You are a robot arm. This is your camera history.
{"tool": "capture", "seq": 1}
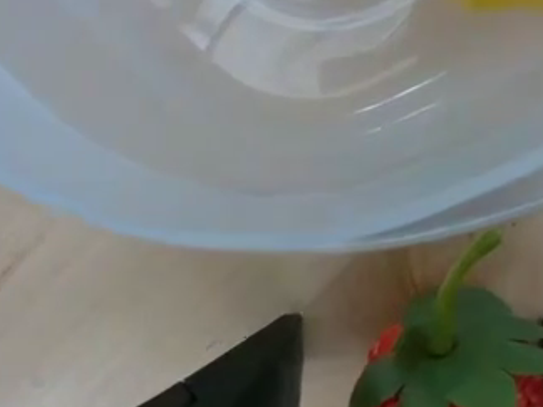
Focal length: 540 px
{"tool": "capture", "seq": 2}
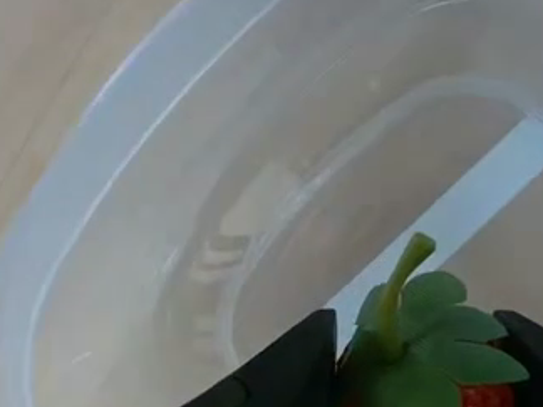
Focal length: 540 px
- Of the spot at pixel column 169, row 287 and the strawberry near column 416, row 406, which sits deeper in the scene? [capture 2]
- the spot at pixel column 169, row 287
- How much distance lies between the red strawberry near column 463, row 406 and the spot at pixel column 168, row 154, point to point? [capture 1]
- roughly 7.0 centimeters
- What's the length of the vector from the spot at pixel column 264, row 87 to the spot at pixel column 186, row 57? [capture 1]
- The distance is about 1.5 centimeters.
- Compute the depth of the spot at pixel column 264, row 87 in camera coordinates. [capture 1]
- Depth: 10.4 centimeters.
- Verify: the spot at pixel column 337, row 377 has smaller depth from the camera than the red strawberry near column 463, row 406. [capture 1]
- No
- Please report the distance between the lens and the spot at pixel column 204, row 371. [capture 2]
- The camera is 14.5 centimeters from the spot at pixel column 204, row 371.
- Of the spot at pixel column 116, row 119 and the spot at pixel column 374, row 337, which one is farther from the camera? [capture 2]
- The spot at pixel column 116, row 119 is deeper.
